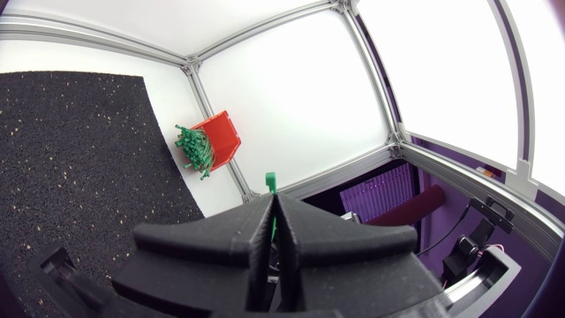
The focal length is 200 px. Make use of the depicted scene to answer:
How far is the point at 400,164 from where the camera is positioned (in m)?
2.412

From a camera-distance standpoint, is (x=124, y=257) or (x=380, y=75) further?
(x=380, y=75)

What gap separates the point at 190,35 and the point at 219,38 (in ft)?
0.531

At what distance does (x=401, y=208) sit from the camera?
213.7cm

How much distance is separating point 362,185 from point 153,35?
2899mm

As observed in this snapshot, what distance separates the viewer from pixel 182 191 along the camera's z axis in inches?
18.88

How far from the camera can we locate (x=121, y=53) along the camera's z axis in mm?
391

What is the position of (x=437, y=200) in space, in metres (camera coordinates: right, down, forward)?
(2.202, 0.768, 1.954)

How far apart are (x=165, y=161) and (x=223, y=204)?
312 millimetres

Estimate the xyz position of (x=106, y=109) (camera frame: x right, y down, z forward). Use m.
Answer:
(-0.347, -0.071, 0.303)

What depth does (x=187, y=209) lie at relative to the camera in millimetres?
465

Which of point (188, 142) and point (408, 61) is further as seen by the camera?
point (408, 61)

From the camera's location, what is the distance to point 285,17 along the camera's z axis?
0.733 meters

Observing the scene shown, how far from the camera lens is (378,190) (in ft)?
8.748

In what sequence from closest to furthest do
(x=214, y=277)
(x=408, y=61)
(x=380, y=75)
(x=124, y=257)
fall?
(x=214, y=277) < (x=124, y=257) < (x=408, y=61) < (x=380, y=75)

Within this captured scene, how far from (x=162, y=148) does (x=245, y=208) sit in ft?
1.562

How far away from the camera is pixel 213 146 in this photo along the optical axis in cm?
75.2

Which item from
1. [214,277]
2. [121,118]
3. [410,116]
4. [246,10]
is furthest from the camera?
[410,116]

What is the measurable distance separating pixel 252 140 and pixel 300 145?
0.215m

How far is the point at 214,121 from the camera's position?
74.0 cm

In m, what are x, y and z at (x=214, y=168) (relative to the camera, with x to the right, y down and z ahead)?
(-0.179, 0.073, 0.584)

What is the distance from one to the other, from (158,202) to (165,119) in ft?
0.893

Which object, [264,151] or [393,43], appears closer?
[393,43]
